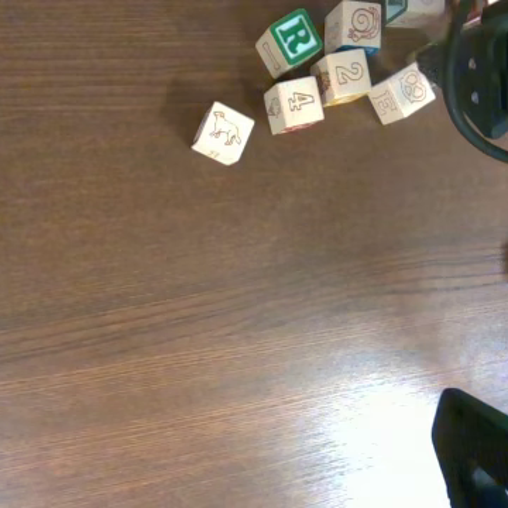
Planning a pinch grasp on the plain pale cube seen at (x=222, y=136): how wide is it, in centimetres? 3.2 centimetres
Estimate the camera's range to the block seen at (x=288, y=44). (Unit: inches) 12.1 inches
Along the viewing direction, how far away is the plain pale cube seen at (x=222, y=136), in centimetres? 30.3 centimetres
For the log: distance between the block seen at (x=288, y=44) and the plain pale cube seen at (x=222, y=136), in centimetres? 7.8 centimetres
